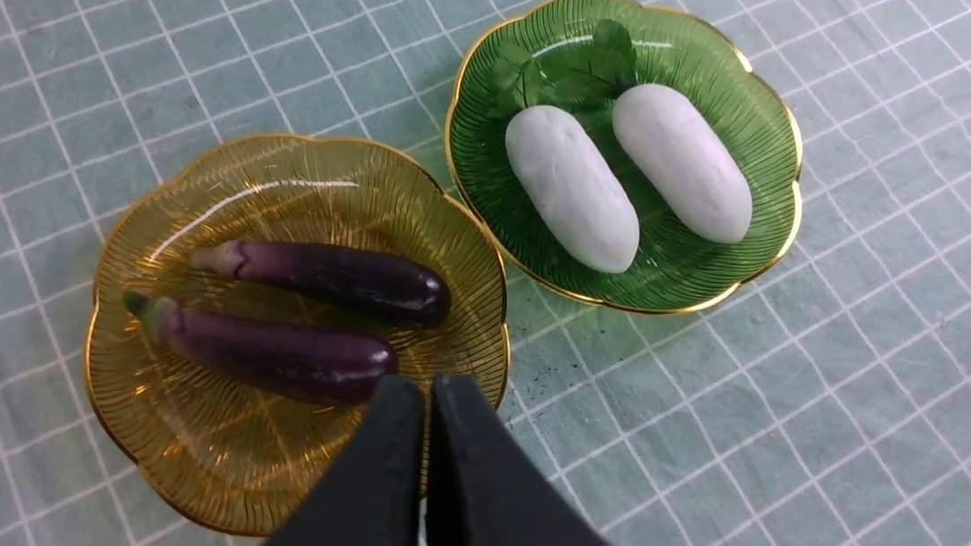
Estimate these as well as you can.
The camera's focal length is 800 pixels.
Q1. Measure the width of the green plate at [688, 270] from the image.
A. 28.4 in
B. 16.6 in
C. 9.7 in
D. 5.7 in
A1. C

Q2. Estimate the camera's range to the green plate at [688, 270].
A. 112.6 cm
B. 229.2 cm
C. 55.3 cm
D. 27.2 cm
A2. C

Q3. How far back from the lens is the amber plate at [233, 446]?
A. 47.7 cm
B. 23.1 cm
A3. A

